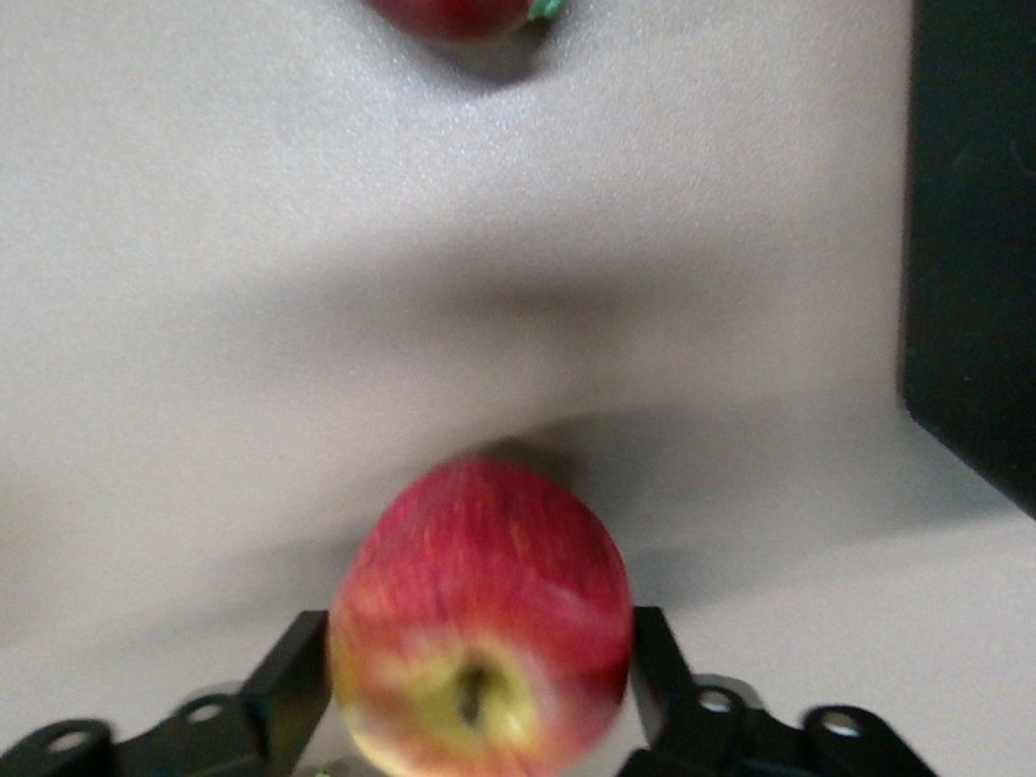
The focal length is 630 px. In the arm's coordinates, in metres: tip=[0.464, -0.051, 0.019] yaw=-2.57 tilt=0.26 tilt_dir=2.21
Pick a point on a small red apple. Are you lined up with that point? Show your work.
Small red apple: pixel (478, 598)
Going straight down, the gripper lands at: (483, 632)
Offset right in the picture: about 0.001 m
Offset up in the picture: about 0.033 m
Picture right, in the arm's axes = (cos(yaw), sin(yaw)) = (cos(-2.57), sin(-2.57)) = (-0.841, -0.541)
Picture up, in the arm's axes = (-sin(yaw), cos(yaw)) = (0.541, -0.841)
Move = offset right * picture right + offset up * picture up = 0.001 * (-0.841, -0.541) + 0.033 * (0.541, -0.841) = (0.017, -0.028) m
Goal = tip + move = (0.464, -0.051) + (0.017, -0.028) = (0.481, -0.079) m
Length of the move = sqrt(0.017^2 + (-0.028)^2) = 0.033 m
Lined up (within 0.02 m)? 0.033 >= 0.02, so no
